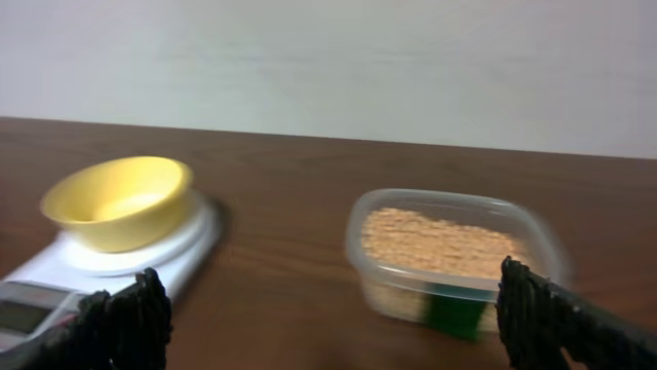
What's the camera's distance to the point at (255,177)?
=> Approximately 0.506 metres.
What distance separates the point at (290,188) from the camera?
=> Approximately 0.475 metres.
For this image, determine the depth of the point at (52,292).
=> Approximately 0.288 metres.
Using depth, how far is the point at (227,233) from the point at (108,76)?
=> Approximately 0.488 metres.
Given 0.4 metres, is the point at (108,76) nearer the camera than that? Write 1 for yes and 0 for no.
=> 0
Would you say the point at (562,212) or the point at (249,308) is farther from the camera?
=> The point at (562,212).
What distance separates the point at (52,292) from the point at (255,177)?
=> Approximately 0.275 metres.
